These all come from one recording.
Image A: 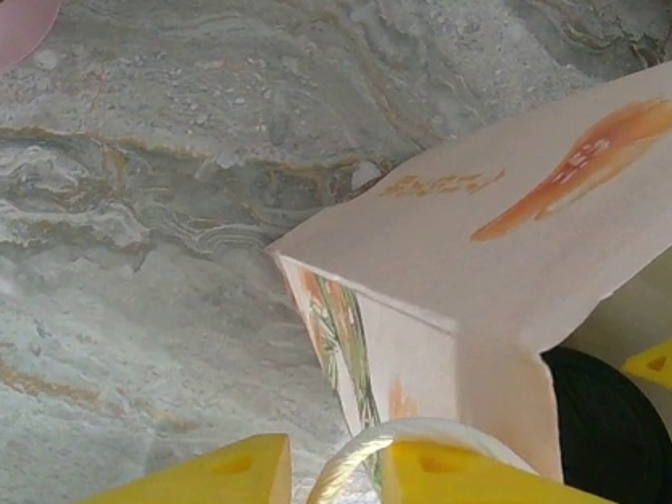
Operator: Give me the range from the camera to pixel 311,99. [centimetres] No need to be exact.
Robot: 35 cm
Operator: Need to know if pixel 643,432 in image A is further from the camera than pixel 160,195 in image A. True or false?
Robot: false
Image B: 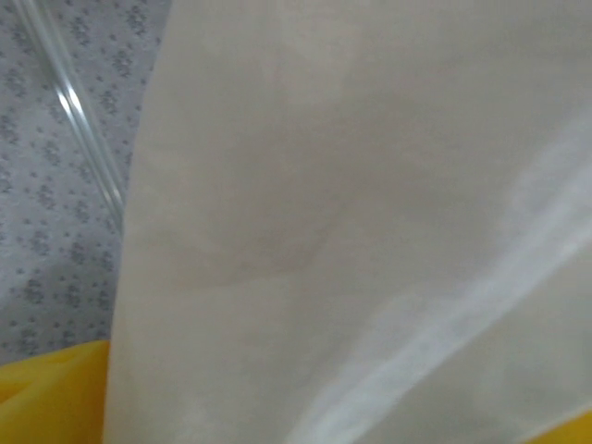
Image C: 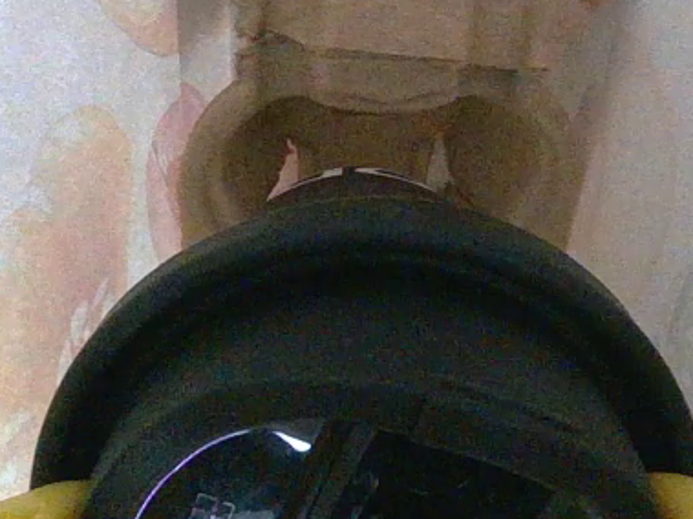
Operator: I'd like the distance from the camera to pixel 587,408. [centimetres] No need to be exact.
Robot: 7 cm
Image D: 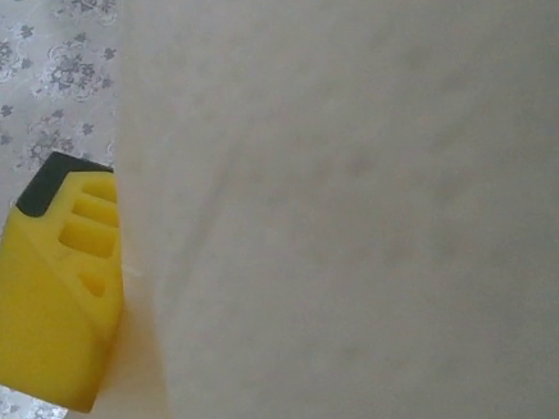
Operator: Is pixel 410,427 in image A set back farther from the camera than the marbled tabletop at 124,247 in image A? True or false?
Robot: false
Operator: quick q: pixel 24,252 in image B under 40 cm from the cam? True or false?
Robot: false
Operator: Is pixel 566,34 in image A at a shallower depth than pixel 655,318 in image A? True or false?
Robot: false
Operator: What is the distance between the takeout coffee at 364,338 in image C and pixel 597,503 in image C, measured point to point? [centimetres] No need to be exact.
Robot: 3 cm
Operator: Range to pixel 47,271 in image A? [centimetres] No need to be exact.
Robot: 32 cm
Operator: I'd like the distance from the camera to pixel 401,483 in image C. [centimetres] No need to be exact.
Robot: 7 cm
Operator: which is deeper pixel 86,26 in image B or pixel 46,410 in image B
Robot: pixel 86,26 in image B
